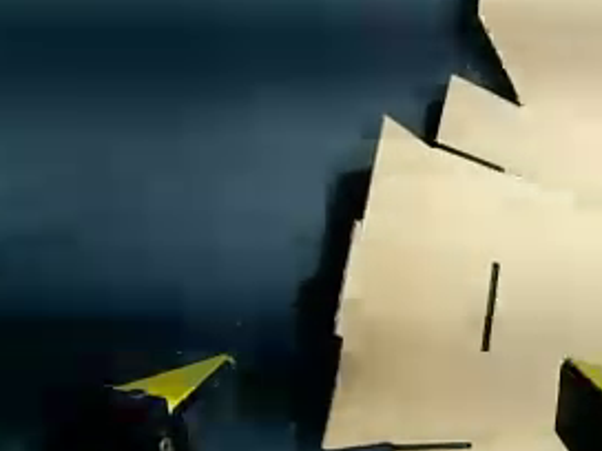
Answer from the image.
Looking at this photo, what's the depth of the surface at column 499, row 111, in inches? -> Roughly 8.7 in.
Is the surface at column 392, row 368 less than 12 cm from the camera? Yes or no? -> No
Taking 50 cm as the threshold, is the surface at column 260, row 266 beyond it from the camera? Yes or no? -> No
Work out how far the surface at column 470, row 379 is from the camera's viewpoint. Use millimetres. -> 198 mm or so.
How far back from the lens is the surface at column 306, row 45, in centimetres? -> It's about 20.7 cm away.
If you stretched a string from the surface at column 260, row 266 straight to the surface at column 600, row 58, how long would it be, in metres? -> They're about 0.258 m apart.
